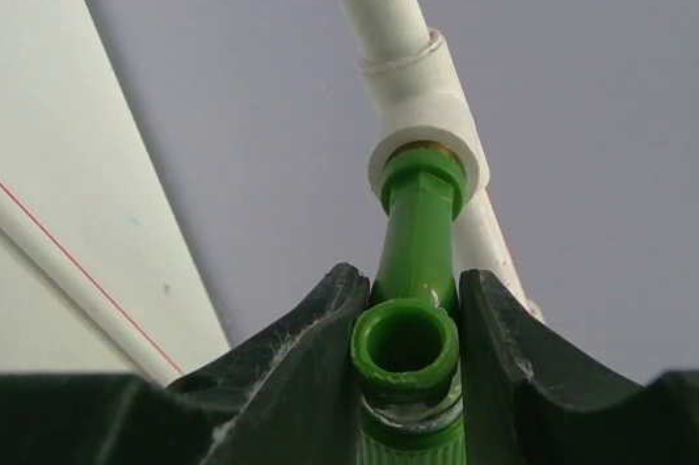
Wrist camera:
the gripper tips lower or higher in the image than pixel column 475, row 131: lower
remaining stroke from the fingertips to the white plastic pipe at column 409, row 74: 0.077 m
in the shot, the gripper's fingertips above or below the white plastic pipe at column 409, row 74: below
